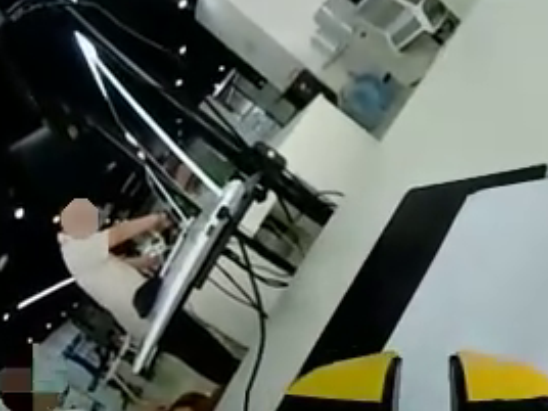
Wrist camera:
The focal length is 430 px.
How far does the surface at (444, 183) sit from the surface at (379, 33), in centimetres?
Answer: 323.2 cm
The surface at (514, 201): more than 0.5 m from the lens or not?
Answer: no
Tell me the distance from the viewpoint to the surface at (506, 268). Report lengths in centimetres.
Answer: 21.9 cm
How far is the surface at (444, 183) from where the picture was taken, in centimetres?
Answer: 36.3 cm
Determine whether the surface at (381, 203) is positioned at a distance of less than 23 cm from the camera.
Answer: no
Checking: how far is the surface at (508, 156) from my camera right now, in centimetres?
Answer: 29.1 cm
